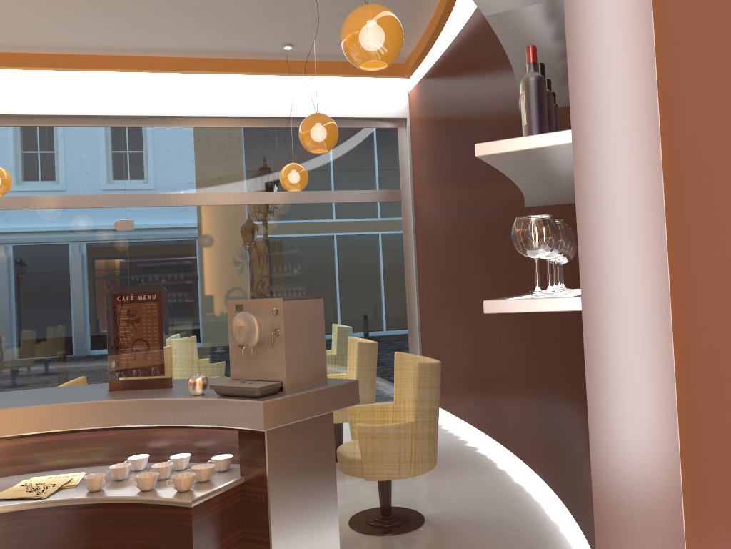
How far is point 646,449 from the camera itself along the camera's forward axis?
4.98 ft

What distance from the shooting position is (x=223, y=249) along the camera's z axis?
23.8ft

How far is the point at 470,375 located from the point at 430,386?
7.86 feet

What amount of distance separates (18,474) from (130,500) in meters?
0.65

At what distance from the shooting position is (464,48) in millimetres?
5778

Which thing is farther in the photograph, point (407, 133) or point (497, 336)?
point (407, 133)

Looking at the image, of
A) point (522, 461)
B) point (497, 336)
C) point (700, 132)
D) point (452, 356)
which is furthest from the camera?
point (452, 356)

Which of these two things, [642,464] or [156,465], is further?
[156,465]

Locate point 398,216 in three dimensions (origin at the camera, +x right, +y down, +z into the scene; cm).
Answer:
(40, -71, 770)

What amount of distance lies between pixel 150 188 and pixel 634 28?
6362mm

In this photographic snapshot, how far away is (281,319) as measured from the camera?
88.6 inches

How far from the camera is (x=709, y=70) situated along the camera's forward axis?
1.88 meters

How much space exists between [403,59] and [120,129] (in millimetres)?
3256

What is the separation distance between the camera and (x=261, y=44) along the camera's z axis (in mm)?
6468

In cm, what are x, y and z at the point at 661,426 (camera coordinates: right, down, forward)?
(70, 36, 150)

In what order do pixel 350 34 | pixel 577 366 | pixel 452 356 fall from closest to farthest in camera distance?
pixel 350 34 → pixel 577 366 → pixel 452 356

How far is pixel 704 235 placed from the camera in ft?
6.09

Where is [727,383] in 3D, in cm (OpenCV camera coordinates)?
(106, 32, 186)

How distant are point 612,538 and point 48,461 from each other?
2025 millimetres

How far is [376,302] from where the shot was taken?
7.60 metres

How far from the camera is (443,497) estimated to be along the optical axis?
4.36 metres

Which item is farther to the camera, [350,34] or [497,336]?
[497,336]

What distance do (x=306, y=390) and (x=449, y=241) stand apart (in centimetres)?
439
